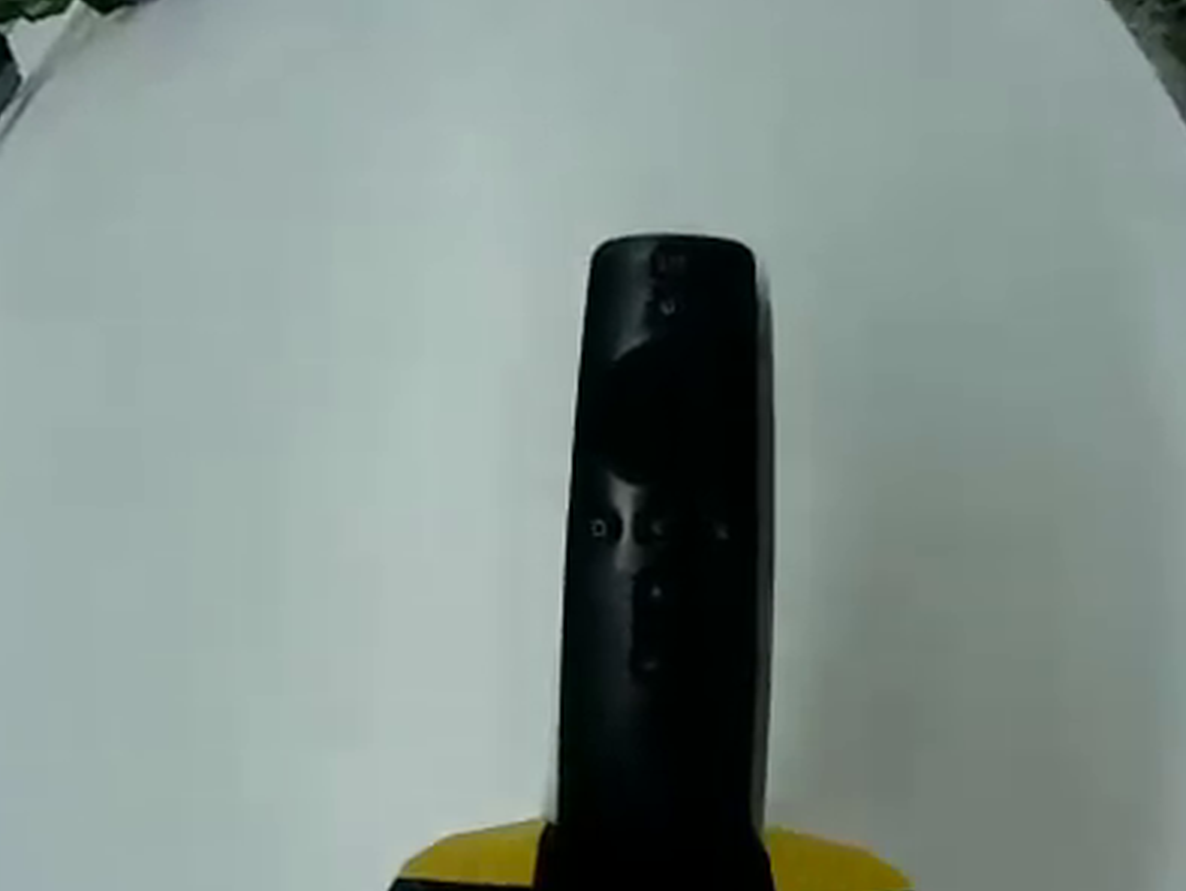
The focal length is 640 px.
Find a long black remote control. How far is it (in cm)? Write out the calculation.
Pixel: (669, 519)
Endpoints: (567, 587), (765, 598)
Size in the image = sqrt((765 - 567)^2 + (598 - 587)^2) = 198 px
Physical size: about 3.7 cm
Distance = focal length * physical size / size in the image = 640 * 3.7 / 198 = 12.0 cm
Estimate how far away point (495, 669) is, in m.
0.132
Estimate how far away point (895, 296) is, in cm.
14.7
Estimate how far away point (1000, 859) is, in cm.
12.0
